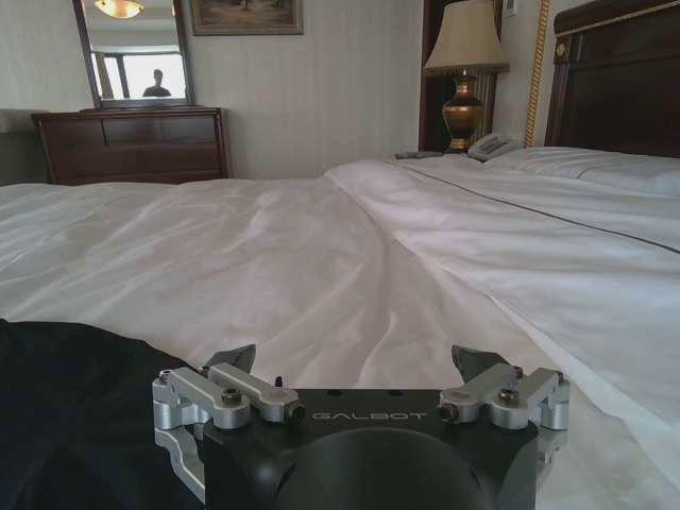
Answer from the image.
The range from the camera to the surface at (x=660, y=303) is 35.4 centimeters.
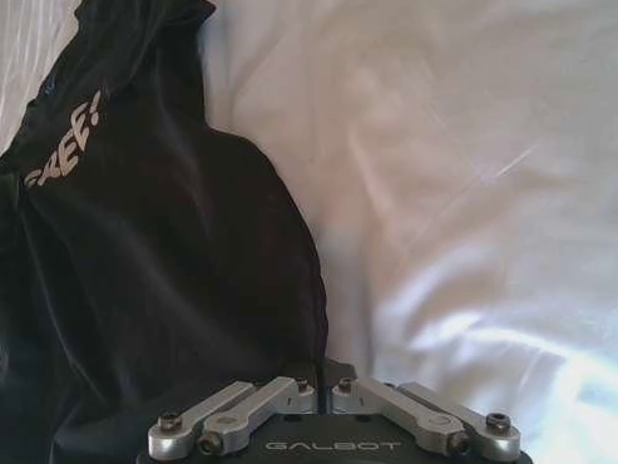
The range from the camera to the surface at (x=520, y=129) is 21.3 centimeters.
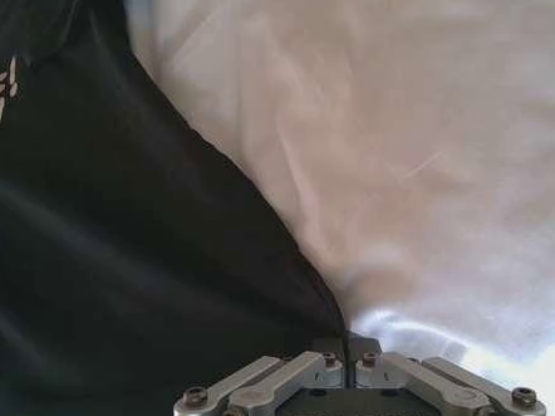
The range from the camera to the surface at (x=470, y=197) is 20.2 centimeters.
